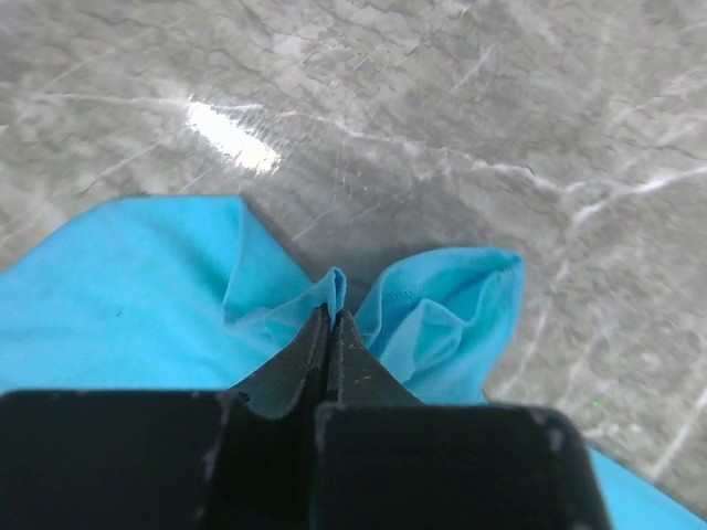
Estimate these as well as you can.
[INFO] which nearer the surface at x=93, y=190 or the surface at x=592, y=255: surface at x=93, y=190
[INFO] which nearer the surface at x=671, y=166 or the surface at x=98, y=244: surface at x=98, y=244
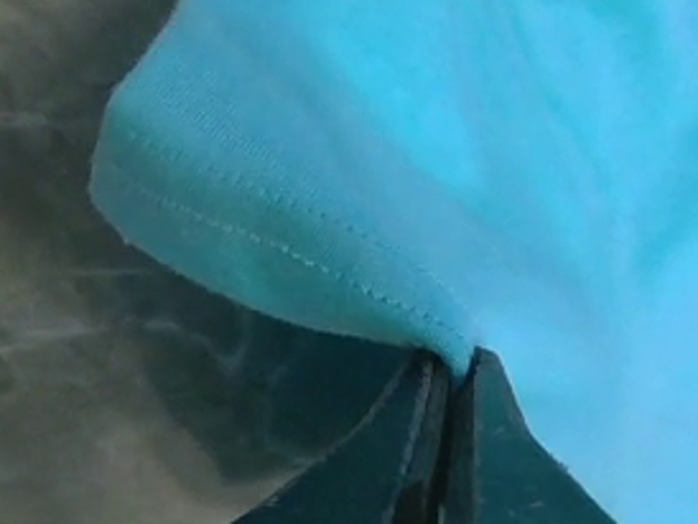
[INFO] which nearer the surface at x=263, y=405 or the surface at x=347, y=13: surface at x=347, y=13
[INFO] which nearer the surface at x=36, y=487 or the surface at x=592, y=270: surface at x=36, y=487
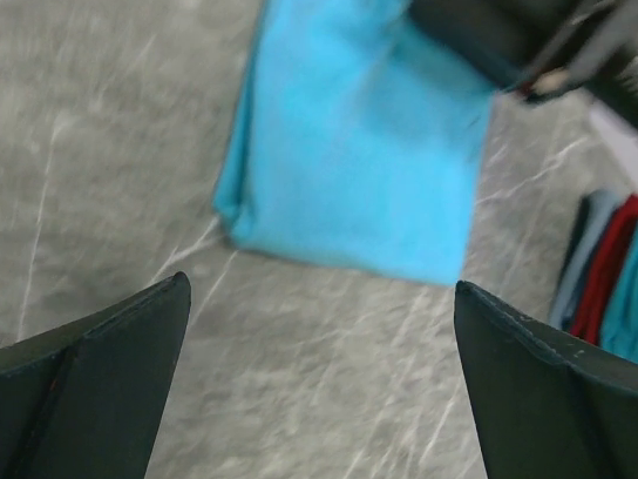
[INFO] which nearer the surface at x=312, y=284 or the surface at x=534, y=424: surface at x=534, y=424
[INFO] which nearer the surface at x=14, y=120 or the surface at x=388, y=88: surface at x=14, y=120
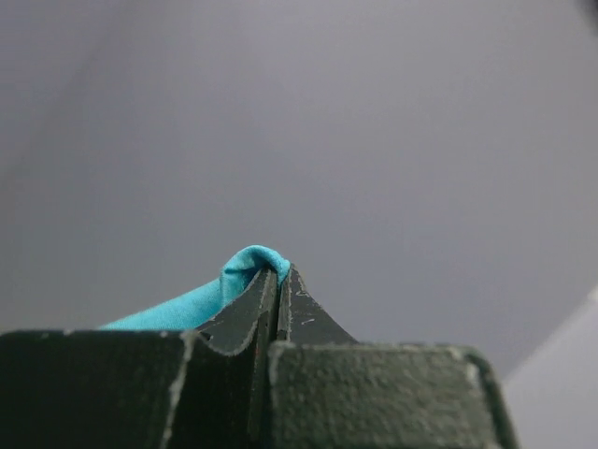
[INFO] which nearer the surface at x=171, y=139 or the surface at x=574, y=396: surface at x=171, y=139
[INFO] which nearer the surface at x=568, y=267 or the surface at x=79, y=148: surface at x=79, y=148
